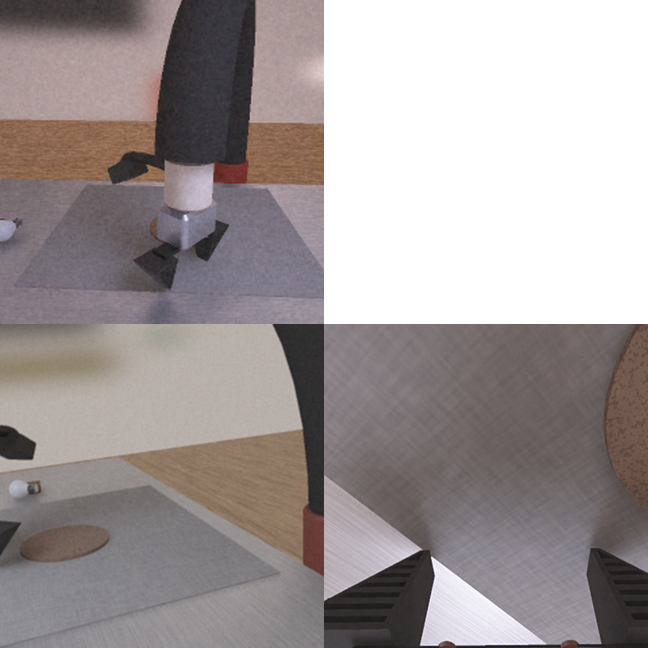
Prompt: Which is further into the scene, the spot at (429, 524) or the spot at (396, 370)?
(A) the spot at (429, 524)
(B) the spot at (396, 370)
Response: (A)

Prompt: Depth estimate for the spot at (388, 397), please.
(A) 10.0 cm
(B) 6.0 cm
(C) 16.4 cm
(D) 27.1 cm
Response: (A)

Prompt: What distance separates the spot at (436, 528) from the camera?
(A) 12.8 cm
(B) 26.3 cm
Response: (A)

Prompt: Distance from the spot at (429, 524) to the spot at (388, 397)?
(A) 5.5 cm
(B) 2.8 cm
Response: (A)

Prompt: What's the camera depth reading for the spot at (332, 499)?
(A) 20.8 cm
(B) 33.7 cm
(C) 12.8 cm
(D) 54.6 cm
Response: (C)

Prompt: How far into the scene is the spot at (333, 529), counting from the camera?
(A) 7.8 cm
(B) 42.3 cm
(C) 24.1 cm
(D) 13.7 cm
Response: (D)

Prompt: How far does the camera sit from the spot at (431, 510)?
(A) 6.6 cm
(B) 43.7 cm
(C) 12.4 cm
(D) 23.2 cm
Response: (C)

